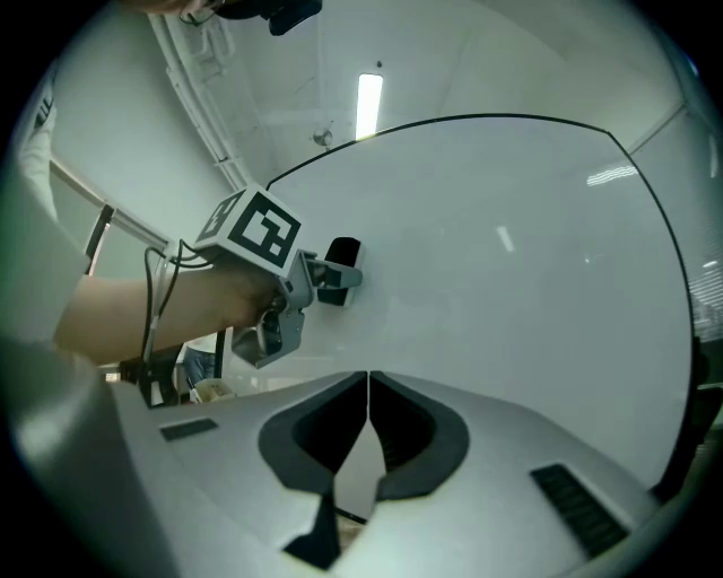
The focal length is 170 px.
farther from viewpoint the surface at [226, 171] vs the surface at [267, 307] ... surface at [226, 171]
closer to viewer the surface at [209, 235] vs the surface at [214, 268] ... surface at [209, 235]
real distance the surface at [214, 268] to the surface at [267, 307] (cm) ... 6.6
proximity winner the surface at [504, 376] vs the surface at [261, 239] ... surface at [261, 239]
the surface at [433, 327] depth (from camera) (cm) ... 20.6
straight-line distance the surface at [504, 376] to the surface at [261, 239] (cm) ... 28.7
